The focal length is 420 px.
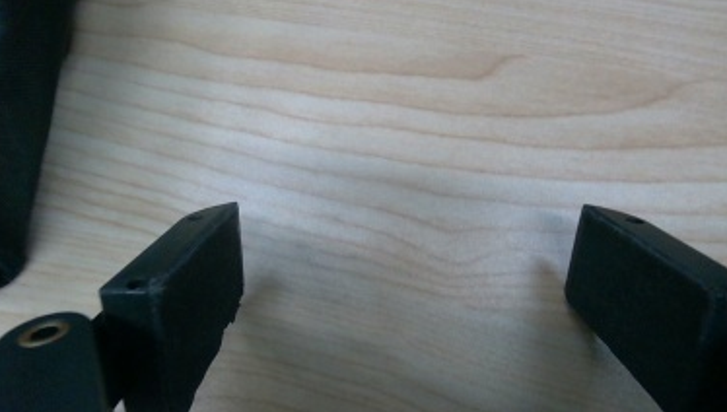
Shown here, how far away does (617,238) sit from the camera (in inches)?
3.02

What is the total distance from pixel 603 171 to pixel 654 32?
61 mm

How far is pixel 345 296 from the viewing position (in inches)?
4.15

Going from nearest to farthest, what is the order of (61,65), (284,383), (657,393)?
1. (657,393)
2. (284,383)
3. (61,65)

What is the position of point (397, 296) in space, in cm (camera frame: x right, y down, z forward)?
(0.8, 2.2, 10.5)

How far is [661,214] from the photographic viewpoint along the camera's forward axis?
0.370ft

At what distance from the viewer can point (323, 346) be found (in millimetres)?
100

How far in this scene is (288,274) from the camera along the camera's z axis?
10.8 centimetres

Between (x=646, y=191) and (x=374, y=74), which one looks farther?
(x=374, y=74)

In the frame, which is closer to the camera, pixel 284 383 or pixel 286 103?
pixel 284 383

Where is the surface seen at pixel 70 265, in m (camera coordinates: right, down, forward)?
(-0.077, 0.016, 0.111)

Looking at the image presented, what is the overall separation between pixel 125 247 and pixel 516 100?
121 millimetres

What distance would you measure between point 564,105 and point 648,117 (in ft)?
0.080

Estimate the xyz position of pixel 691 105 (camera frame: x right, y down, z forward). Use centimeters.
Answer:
(9.9, -3.0, 12.7)

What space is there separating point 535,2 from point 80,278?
0.548ft

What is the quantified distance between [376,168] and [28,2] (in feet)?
0.349

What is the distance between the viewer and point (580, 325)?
3.98 inches

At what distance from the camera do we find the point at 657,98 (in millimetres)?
129

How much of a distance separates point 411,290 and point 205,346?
0.166 feet

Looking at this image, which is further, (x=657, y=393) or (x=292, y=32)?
(x=292, y=32)

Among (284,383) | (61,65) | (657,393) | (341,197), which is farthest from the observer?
(61,65)

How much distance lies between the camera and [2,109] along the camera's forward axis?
0.110m

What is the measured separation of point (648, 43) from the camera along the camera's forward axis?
0.455 feet
